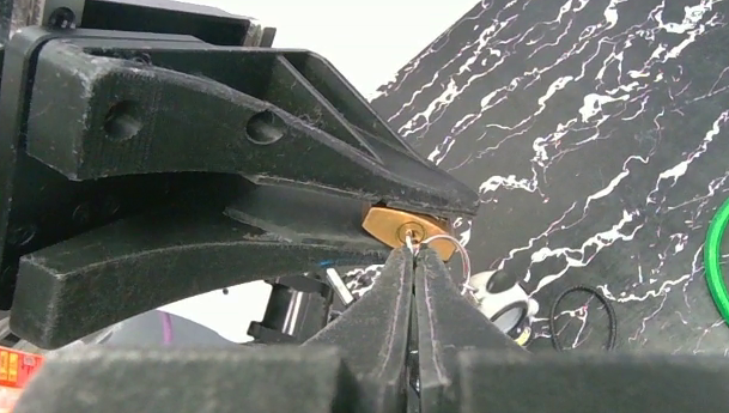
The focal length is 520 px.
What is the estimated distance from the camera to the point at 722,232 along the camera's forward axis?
1.469 feet

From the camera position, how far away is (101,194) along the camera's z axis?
125mm

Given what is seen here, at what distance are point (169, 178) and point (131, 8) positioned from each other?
0.138ft

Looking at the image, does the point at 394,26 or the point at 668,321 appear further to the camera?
the point at 394,26

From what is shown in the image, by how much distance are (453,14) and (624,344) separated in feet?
1.69

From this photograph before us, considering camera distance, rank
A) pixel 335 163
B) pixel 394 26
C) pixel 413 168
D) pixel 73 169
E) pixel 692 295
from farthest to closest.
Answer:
pixel 394 26, pixel 692 295, pixel 413 168, pixel 335 163, pixel 73 169

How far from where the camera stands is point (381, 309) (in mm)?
94

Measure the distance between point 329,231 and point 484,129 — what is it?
0.51 metres

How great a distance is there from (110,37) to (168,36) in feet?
0.08

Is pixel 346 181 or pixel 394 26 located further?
pixel 394 26

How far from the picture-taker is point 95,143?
99mm

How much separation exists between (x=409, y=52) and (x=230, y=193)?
0.64m

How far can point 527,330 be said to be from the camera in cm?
8.5

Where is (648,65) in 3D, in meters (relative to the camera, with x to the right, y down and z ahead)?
(0.330, -0.164, 0.565)

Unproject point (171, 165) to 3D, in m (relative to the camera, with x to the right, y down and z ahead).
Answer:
(-0.040, -0.009, 0.114)

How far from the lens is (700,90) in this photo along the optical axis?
1.714 ft

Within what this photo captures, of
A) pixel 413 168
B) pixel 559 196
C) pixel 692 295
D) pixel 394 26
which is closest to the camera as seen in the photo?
pixel 413 168

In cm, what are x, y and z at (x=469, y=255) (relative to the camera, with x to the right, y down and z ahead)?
(11.6, 5.4, 56.2)

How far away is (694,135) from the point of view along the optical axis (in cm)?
50.4

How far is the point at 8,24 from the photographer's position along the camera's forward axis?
107 millimetres

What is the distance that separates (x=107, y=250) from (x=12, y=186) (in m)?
0.02

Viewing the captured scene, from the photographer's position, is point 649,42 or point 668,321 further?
point 649,42

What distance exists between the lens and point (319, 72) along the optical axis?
0.560ft
